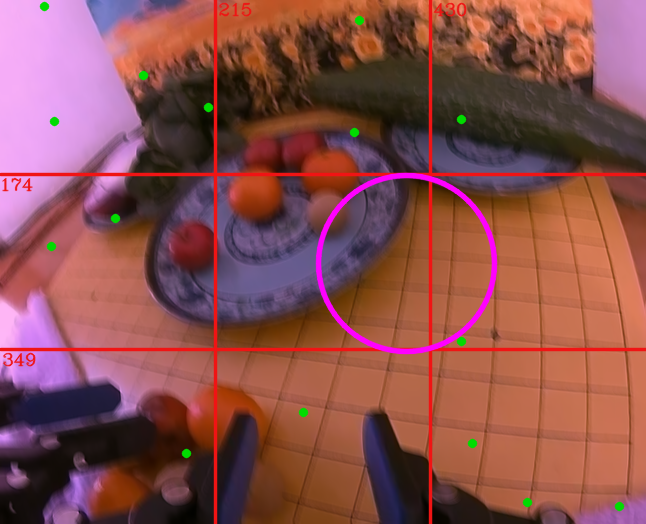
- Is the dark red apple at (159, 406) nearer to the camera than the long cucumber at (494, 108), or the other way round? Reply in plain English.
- Closer: the dark red apple
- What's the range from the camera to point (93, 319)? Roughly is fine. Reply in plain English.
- 0.24 meters or so.
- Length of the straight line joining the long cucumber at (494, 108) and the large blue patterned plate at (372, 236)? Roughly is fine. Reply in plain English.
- Roughly 0.11 meters in a straight line.
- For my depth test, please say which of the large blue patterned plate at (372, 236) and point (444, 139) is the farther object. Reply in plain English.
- Farther: point (444, 139)
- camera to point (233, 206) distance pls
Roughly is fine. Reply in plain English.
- 0.24 meters from the camera.
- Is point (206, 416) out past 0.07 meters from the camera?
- yes
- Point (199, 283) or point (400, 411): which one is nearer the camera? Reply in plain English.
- That would be point (400, 411).
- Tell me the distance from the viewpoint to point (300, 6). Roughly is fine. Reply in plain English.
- It's about 0.29 meters away.
